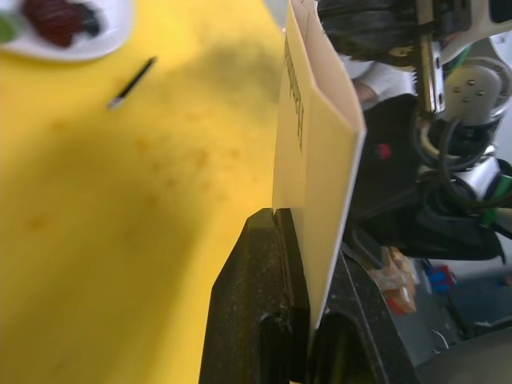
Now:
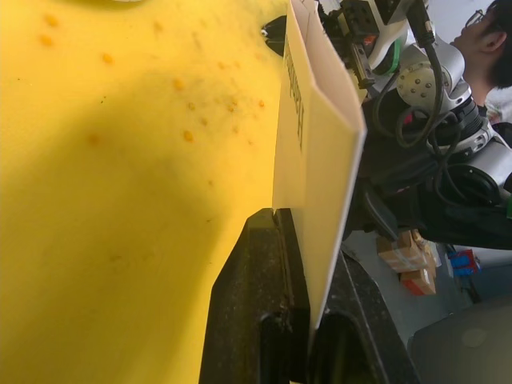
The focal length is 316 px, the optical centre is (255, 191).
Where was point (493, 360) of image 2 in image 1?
out of view
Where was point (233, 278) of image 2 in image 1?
on the gripper
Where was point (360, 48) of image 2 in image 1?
hidden
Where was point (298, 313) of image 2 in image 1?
on the gripper
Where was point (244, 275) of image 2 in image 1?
on the gripper
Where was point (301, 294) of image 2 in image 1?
on the gripper
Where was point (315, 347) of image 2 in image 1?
on the gripper
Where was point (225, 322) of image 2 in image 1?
on the gripper
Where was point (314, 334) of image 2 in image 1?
on the gripper
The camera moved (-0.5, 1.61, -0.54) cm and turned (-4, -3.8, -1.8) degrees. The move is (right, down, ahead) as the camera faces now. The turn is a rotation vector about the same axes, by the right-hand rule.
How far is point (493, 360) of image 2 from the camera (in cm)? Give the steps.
In image 1: out of view, so can't triangulate
Estimated depth ≈ 14.0 cm
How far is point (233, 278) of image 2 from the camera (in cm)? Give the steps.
In image 1: it moves with the camera, so can't triangulate
Estimated depth ≈ 6.4 cm
